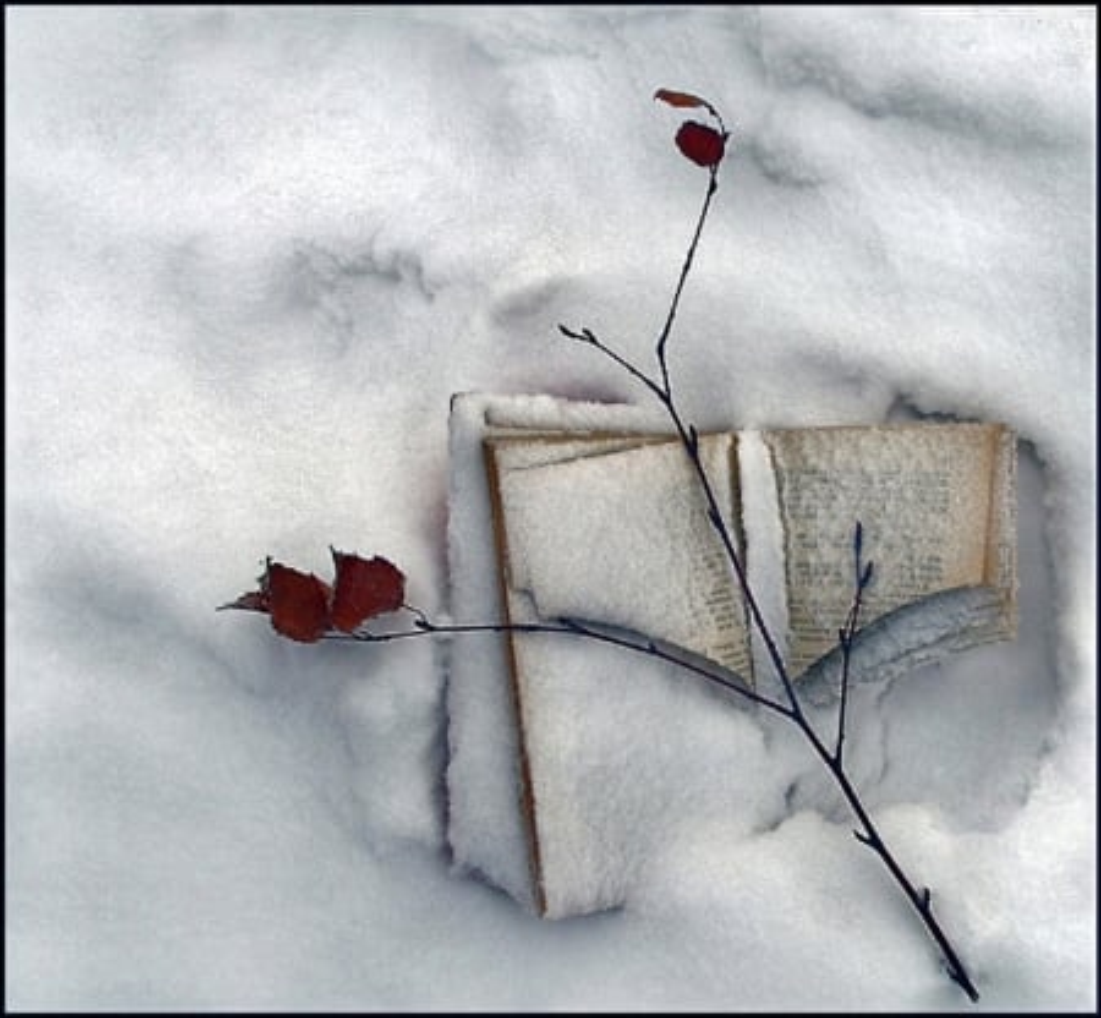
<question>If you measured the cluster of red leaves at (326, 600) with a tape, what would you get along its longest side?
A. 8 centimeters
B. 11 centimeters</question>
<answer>A.</answer>
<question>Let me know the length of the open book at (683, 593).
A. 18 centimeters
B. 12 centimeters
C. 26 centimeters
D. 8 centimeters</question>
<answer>C.</answer>
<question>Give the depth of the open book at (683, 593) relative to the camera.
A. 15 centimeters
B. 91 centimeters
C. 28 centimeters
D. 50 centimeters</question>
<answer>B.</answer>
